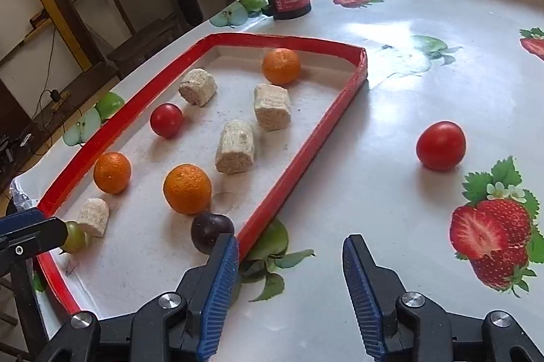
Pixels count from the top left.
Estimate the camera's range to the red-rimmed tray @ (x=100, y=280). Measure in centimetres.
19.1 cm
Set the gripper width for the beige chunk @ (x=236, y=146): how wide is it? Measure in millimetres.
25 mm
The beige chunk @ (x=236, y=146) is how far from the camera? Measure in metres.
0.210 m
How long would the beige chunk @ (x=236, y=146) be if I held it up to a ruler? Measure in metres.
0.040 m
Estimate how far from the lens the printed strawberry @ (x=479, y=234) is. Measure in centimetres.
15.6 cm
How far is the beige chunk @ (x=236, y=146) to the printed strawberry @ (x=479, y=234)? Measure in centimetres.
16.8 cm
